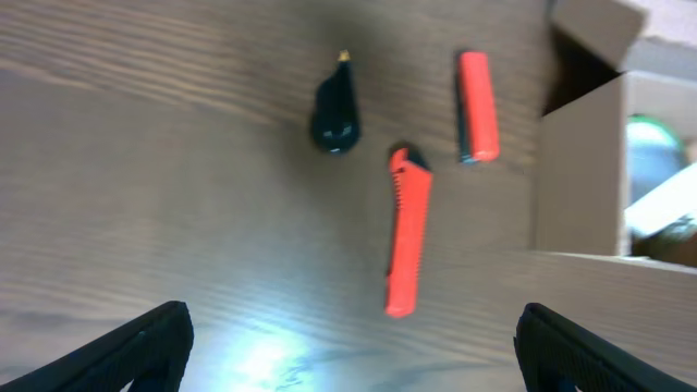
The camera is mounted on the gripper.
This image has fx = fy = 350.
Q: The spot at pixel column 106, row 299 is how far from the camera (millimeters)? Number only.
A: 290
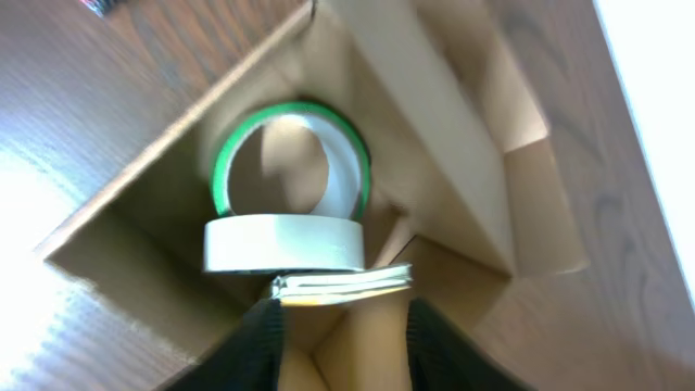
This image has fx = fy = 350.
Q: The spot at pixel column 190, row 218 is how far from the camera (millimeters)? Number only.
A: 221
